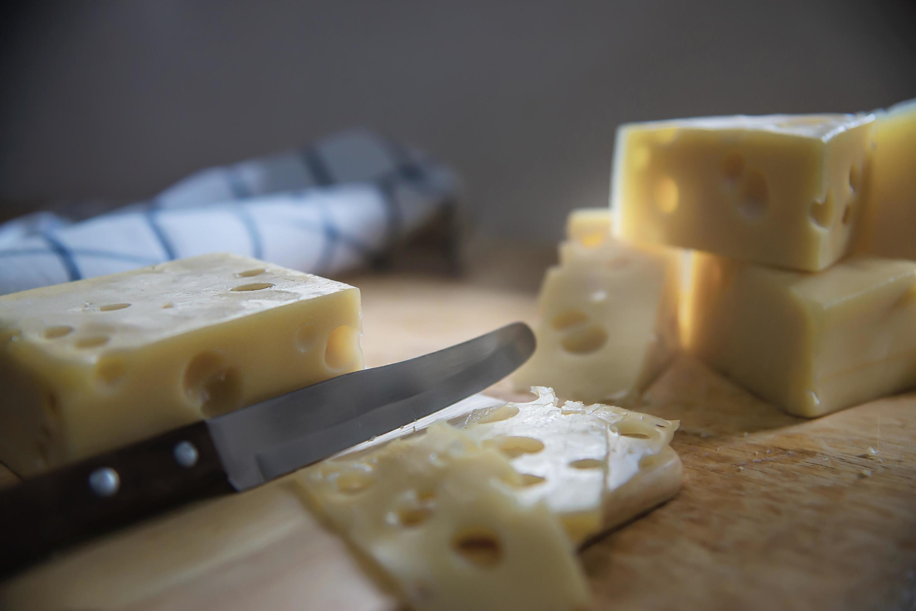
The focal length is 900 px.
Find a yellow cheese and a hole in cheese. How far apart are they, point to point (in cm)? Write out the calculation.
Yellow cheese: pixel (745, 186), depth ≈ 26.4 cm
Hole in cheese: pixel (212, 384), depth ≈ 21.7 cm
Difference across the image ≈ 15.4 cm
Depth difference = 26.4 - 21.7 = 4.7 cm
Straight-line distance = √(difference across the image² + depth difference²) = √(15.4² + 4.7²) = 16.1 cm
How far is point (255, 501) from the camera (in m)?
0.200
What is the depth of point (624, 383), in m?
0.259
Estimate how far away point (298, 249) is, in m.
0.351
